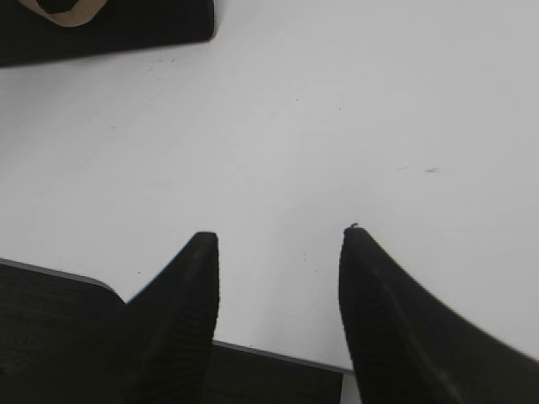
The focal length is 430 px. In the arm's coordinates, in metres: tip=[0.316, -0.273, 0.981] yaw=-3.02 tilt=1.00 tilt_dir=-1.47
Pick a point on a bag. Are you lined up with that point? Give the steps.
Bag: at (116, 18)
Going straight down, the gripper lands at: (265, 386)
Offset right in the image ≈ -0.151 m
Offset up in the image ≈ 0.325 m
Image right, in the arm's axes = (cos(yaw), sin(yaw)) = (cos(-3.02), sin(-3.02)) = (-0.993, -0.121)
Image up, in the arm's axes = (-sin(yaw), cos(yaw)) = (0.121, -0.993)
Move = offset right · image right + offset up · image up = -0.151 · (-0.993, -0.121) + 0.325 · (0.121, -0.993) = (0.189, -0.304) m
Goal = tip + move = (0.316, -0.273) + (0.189, -0.304) = (0.505, -0.577) m
Distance to move = √(0.189² + (-0.304)²) = 0.358 m
Lined up (within 0.02 m)? 0.358 ≥ 0.02, so no
